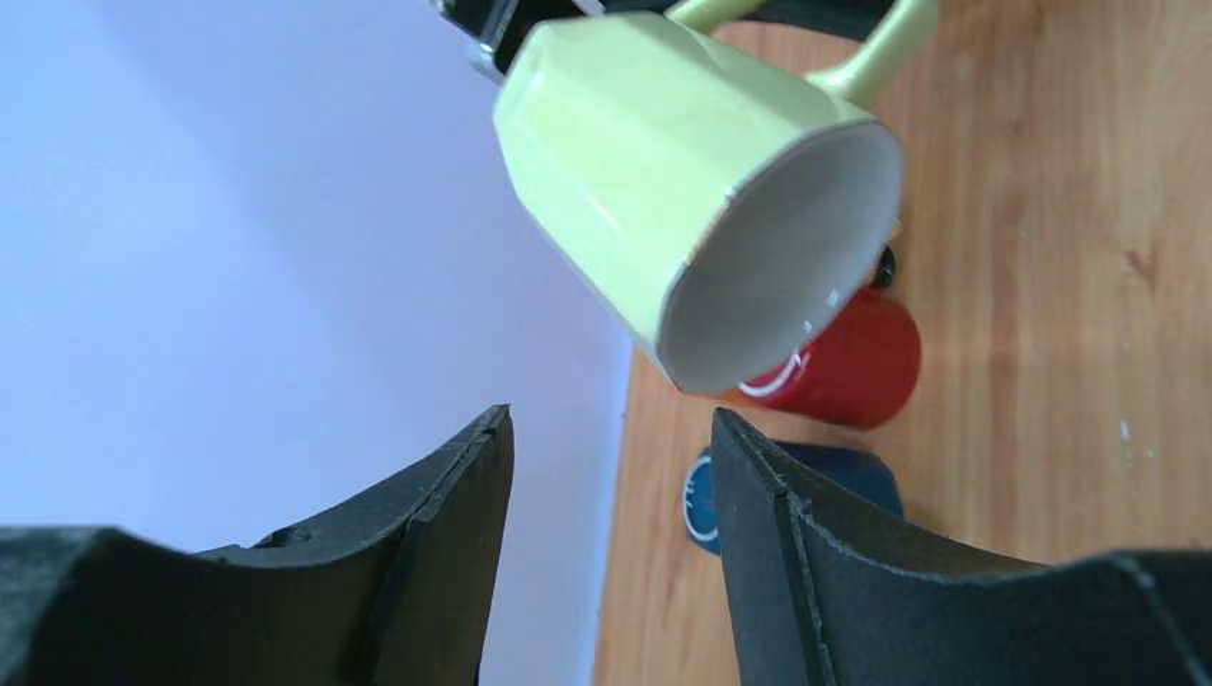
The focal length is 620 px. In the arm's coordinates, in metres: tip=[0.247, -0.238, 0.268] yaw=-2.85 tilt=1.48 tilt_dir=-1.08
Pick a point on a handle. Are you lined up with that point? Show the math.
Handle: at (856, 79)
Spot straight below the gripper: (1184, 517)
Gap right in the picture ≈ 0.058 m, ignoring height (the point only appears left of the landing spot because of the viewpoint)
Gap up in the picture ≈ 0.075 m
Picture right, in the arm's axes = (cos(yaw), sin(yaw)) = (cos(-2.85), sin(-2.85)) = (-0.958, -0.287)
Picture up, in the arm's axes = (-sin(yaw), cos(yaw)) = (0.287, -0.958)
Move = gap right × picture right + gap up × picture up = 0.058 × (-0.958, -0.287) + 0.075 × (0.287, -0.958) = (-0.034, -0.088) m
Goal = tip + move = (0.247, -0.238) + (-0.034, -0.088) = (0.213, -0.326) m
Length of the move = √((-0.034)² + (-0.088)²) = 0.094 m
Lined up (within 0.02 m)? 0.094 ≥ 0.02, so no
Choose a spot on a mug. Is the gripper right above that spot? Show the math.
Mug: at (705, 167)
Spot straight below the gripper: (1184, 517)
Gap right in the picture ≈ 0.044 m, ignoring height (the point only appears left of the landing spot because of the viewpoint)
Gap up in the picture ≈ 0.043 m
Picture right, in the arm's axes = (cos(yaw), sin(yaw)) = (cos(-2.85), sin(-2.85)) = (-0.958, -0.287)
Picture up, in the arm's axes = (-sin(yaw), cos(yaw)) = (0.287, -0.958)
Move = gap right × picture right + gap up × picture up = 0.044 × (-0.958, -0.287) + 0.043 × (0.287, -0.958) = (-0.030, -0.054) m
Goal = tip + move = (0.247, -0.238) + (-0.030, -0.054) = (0.217, -0.292) m
Length of the move = √((-0.030)² + (-0.054)²) = 0.062 m
Lined up (within 0.02 m)? 0.062 ≥ 0.02, so no
